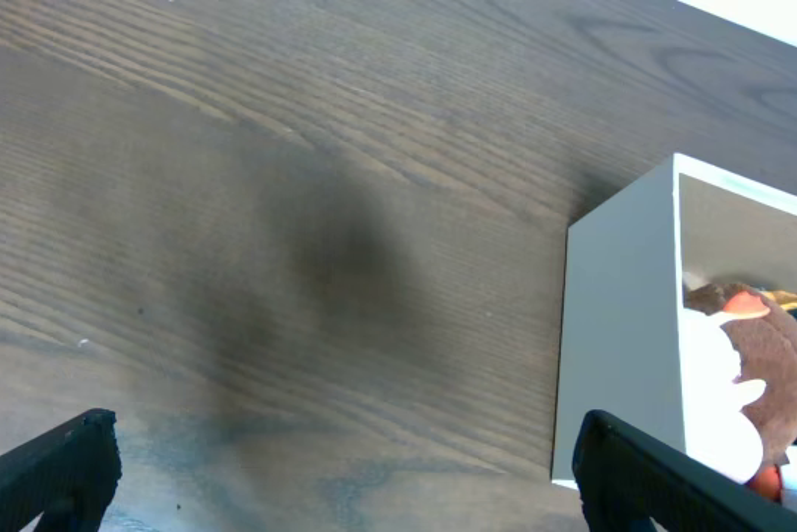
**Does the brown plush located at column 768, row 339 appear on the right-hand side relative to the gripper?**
yes

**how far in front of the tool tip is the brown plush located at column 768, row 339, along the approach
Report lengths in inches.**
5.5

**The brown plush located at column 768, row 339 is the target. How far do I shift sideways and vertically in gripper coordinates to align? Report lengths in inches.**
right by 9.0, down by 2.9

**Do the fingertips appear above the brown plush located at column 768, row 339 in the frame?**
no

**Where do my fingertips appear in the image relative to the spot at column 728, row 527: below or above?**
above

